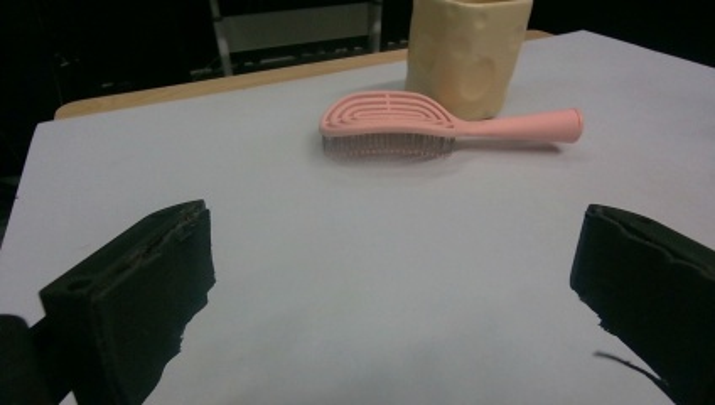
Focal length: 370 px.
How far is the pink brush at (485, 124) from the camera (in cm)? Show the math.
Physical size ~ 22.0 cm
Endpoints: (321, 124), (582, 124)
Size in the image = 582 - 321 = 261 px
Distance = focal length * physical size / size in the image = 370 * 22.0 / 261 = 31.2 cm
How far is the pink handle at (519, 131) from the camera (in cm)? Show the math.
Physical size ~ 8.5 cm
Endpoints: (480, 136), (582, 124)
Size in the image = sqrt((582 - 480)**2 + (136 - 124)**2) = 103 px
Distance = focal length * physical size / size in the image = 370 * 8.5 / 103 = 30.5 cm
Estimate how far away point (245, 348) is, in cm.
18.2
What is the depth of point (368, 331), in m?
0.190
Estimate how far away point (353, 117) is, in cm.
30.8
